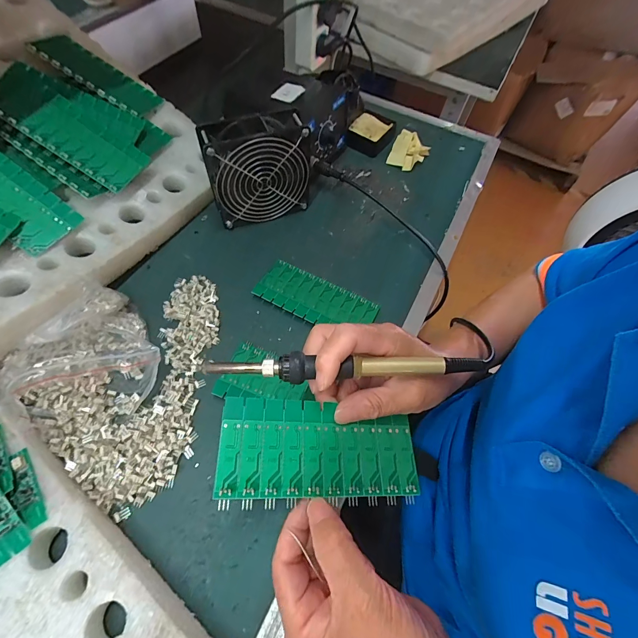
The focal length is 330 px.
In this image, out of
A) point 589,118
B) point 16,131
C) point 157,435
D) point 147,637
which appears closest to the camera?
point 147,637

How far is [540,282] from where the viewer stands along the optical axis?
33.9 centimetres

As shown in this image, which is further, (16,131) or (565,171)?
(565,171)

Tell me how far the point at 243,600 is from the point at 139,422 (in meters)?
0.17

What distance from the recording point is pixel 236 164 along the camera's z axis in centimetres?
36.0

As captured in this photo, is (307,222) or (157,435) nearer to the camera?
(157,435)

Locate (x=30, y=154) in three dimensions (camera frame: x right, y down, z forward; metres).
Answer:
(-0.307, -0.175, 0.350)

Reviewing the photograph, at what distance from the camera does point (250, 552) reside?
0.896 ft

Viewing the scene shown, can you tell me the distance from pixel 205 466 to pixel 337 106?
46.6cm

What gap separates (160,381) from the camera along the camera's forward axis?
33.3 centimetres

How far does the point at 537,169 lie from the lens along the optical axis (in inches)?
66.01

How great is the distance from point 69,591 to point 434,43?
88.5 centimetres

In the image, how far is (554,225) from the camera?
1733 millimetres

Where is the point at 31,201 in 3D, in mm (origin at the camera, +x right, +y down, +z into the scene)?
(-288, -118, 330)

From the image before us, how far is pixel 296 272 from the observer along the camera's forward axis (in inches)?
15.90

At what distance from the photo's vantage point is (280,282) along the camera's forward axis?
1.286ft

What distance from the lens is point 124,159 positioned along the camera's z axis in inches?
14.91

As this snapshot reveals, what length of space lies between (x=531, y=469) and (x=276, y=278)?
0.985 ft

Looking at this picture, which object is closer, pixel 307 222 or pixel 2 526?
pixel 2 526

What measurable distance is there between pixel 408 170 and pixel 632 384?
0.43 metres

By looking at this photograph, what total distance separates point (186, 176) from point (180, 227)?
0.218 feet

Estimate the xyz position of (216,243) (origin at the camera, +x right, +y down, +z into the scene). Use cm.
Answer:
(-13.4, -9.8, 42.8)

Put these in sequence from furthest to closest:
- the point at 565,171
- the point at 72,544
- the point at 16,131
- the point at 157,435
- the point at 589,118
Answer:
1. the point at 565,171
2. the point at 589,118
3. the point at 16,131
4. the point at 157,435
5. the point at 72,544
